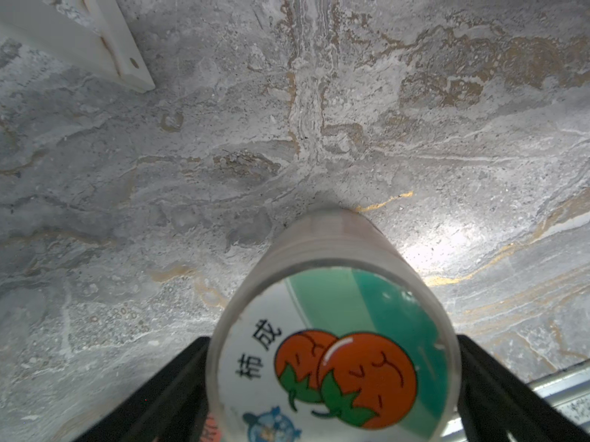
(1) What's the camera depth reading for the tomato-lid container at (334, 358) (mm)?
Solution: 80
